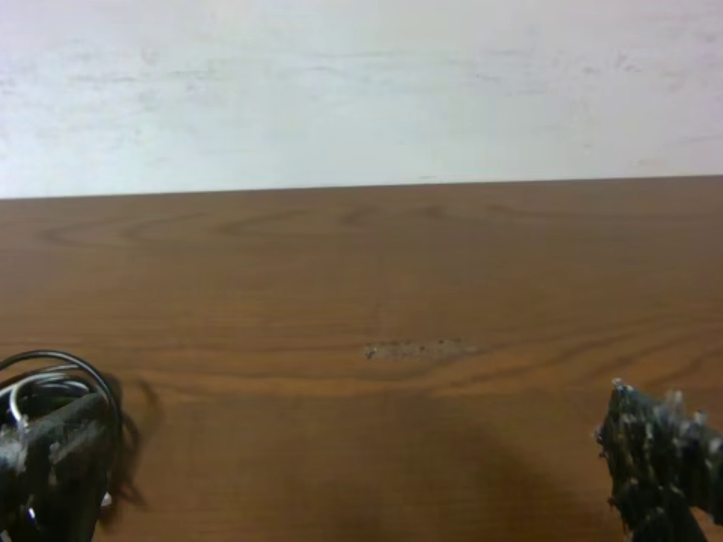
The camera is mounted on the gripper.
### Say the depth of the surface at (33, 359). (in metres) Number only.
0.350

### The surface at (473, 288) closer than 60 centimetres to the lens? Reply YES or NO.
YES

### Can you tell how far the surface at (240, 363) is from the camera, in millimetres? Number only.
345

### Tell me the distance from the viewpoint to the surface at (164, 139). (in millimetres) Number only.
568

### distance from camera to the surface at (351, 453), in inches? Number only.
11.1

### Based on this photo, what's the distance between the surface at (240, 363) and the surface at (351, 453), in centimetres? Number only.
11.0

